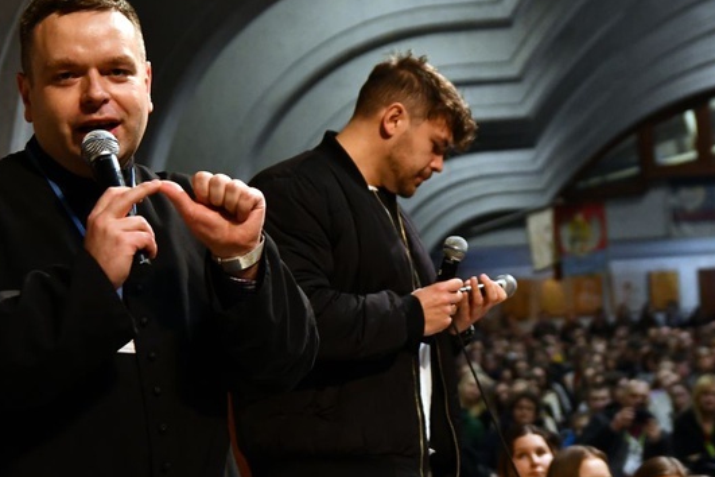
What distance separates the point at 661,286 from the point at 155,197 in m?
27.2

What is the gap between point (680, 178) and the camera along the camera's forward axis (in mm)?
27186

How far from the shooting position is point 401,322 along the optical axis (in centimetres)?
286

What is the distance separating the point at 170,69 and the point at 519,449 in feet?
9.56

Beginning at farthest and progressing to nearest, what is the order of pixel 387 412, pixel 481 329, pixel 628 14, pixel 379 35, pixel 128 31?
pixel 481 329
pixel 628 14
pixel 379 35
pixel 387 412
pixel 128 31

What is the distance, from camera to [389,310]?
2851 millimetres

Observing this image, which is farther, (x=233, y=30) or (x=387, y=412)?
(x=233, y=30)

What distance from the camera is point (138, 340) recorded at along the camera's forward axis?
1.77 metres

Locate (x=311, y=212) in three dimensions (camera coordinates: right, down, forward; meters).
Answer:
(-0.10, -0.06, 2.97)

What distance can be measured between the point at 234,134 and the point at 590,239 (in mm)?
17792

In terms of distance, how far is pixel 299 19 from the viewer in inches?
436

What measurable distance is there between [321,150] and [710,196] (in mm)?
24861

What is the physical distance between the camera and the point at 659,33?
1859cm

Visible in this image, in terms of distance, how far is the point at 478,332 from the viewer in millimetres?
27731

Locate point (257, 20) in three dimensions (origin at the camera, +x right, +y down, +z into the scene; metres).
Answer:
(-0.77, -1.68, 10.83)

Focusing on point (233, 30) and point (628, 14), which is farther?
point (628, 14)

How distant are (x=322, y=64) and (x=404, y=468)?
863cm

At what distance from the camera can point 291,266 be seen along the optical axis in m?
2.92

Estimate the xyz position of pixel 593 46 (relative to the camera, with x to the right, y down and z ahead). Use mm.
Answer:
(2815, -2292, 16794)

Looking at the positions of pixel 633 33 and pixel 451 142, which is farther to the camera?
pixel 633 33

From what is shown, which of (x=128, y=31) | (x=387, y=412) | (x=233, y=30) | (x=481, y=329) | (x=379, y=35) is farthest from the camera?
(x=481, y=329)

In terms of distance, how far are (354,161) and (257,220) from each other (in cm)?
146

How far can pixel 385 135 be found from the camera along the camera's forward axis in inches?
124
